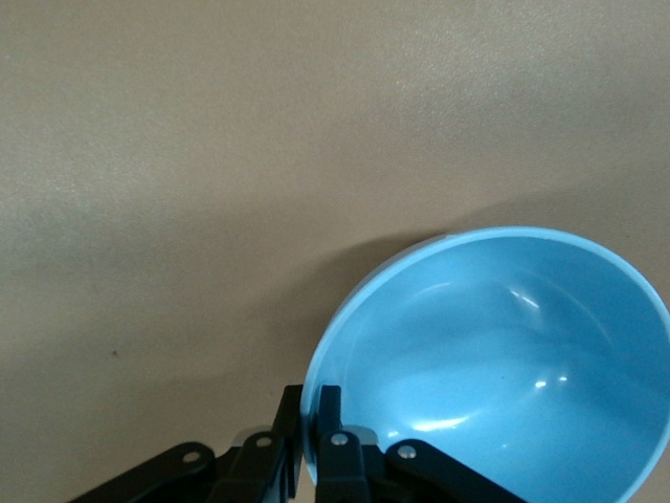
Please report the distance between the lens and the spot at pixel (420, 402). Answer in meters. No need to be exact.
about 0.19 meters

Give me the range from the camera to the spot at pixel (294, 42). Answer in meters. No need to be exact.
about 0.16 meters

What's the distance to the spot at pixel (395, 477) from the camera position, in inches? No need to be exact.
about 4 inches

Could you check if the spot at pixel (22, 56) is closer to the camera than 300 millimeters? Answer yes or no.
yes

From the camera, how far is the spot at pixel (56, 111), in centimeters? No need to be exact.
about 16 centimeters

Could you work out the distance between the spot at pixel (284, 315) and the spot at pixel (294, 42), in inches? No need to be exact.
about 5 inches

